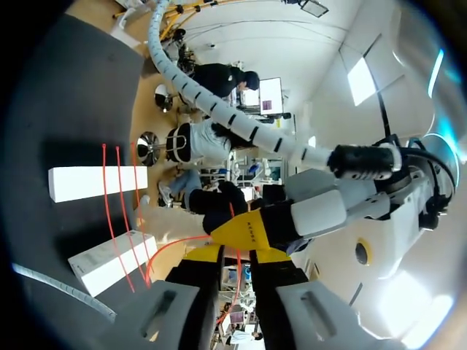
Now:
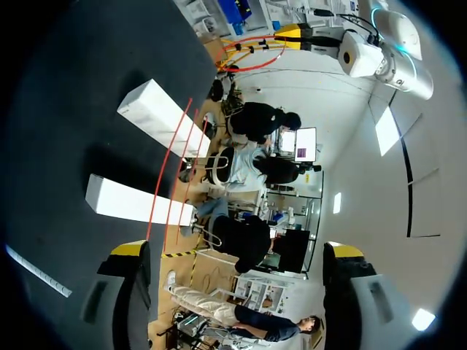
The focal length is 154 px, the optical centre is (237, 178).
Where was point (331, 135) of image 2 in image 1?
[298, 81]
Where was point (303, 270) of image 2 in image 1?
hidden
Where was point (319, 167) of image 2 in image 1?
[288, 114]
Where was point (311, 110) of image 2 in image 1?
[273, 59]
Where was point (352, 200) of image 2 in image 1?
[327, 143]
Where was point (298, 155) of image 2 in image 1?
[263, 108]
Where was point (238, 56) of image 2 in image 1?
[182, 18]
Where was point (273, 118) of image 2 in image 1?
[230, 78]
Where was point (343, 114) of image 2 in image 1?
[310, 61]
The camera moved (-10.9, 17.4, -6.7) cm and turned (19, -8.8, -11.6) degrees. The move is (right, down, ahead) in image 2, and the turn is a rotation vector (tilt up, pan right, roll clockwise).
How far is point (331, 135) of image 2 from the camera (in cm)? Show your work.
Match in image 1: (298, 81)
Lens distortion: too large to triangulate
Depth by eye ~ 335.9 cm
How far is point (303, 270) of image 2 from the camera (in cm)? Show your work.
Match in image 1: hidden, so can't triangulate
Depth by eye ~ 472.0 cm
